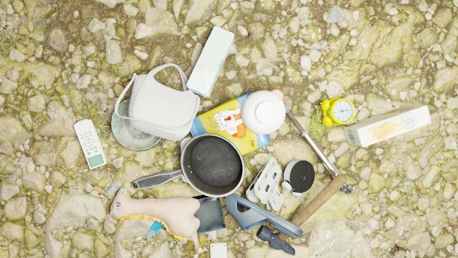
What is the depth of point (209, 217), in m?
0.978
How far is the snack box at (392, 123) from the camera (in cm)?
95.2
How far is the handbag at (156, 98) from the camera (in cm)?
90.3
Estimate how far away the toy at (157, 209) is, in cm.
95.3
